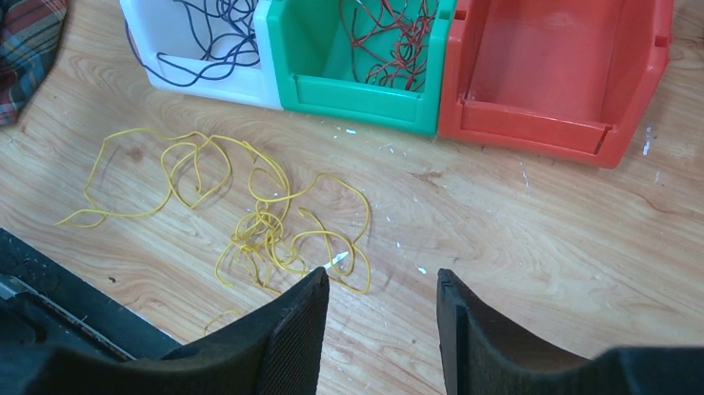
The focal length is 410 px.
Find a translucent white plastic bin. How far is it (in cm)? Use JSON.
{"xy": [175, 42], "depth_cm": 32.9}
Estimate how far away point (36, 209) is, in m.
0.368
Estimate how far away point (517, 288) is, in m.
0.286
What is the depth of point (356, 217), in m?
0.316
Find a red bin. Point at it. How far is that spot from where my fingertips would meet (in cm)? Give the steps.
Where the fingertips would meet: at (383, 280), depth ≈ 14.9 cm
Red bin: at (556, 62), depth ≈ 30.8 cm
Forward = object depth - fingertip depth = 30.8 - 14.9 = 15.9 cm
Right of the fingertips ≈ 12.5 cm
Down from the fingertips ≈ -14.4 cm
Straight-line distance = √(forward² + right² + down²) = √(15.9² + 12.5² + (-14.4)²) = 24.8 cm
